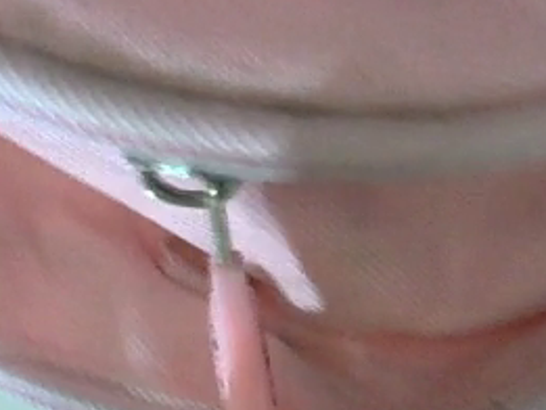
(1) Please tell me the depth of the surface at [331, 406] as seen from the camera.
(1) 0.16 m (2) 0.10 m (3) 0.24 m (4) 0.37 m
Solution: 2
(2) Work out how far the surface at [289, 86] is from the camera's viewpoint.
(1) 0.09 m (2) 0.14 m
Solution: 1
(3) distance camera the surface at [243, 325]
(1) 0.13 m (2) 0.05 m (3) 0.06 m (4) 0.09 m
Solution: 4
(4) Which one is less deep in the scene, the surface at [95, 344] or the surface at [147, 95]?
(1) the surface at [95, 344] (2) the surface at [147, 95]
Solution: 2
